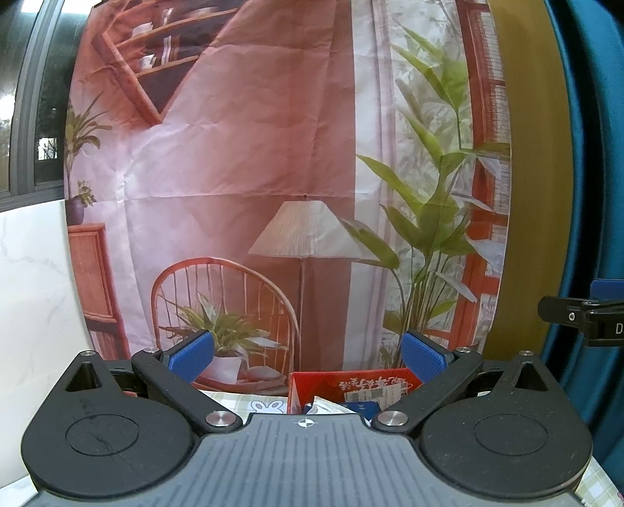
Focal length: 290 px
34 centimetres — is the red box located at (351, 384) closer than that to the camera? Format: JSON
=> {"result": false}
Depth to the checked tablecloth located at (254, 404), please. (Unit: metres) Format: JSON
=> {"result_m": 0.61}
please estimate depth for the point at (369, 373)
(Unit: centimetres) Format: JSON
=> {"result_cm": 52}
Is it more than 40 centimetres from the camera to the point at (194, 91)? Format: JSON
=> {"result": true}
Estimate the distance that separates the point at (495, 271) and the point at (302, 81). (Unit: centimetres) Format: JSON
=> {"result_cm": 63}
